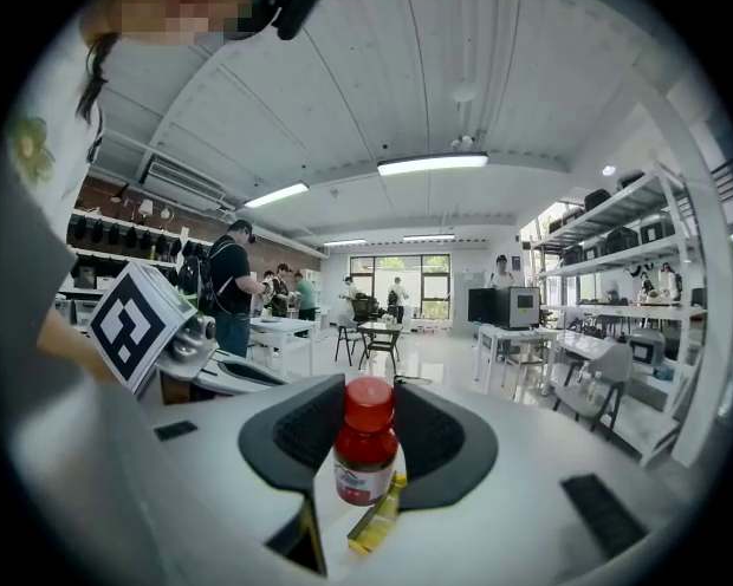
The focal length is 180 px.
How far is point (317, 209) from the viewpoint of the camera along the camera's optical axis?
346.4 cm

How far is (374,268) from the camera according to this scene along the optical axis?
16.941ft

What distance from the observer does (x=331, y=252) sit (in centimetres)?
532.0

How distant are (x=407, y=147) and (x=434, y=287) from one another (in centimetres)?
394.9

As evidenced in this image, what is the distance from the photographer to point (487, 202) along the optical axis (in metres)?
2.704

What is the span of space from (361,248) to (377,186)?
2.582 m

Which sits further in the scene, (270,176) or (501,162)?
(270,176)

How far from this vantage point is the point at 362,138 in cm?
166.2

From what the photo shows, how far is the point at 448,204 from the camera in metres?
3.024

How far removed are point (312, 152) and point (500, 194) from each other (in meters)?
3.050

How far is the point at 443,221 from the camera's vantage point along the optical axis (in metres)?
3.361

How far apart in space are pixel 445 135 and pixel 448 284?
13.384 feet

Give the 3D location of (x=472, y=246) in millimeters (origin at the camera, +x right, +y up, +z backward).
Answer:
(3164, 1381, -4761)

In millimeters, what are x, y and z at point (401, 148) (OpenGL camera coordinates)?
(424, 1768, -1785)

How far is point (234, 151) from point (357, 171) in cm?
169.7

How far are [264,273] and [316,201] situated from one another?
232.0 cm

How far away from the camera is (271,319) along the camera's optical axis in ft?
6.533

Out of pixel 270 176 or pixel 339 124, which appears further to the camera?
pixel 270 176

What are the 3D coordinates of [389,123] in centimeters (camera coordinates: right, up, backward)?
(23.9, 178.1, -142.4)

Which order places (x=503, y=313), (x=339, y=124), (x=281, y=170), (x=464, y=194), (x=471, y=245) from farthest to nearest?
(x=471, y=245) > (x=464, y=194) > (x=281, y=170) > (x=503, y=313) > (x=339, y=124)

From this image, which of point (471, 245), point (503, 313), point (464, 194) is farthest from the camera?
point (471, 245)

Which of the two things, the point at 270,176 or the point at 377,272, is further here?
the point at 377,272

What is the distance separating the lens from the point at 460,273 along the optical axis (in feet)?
15.899
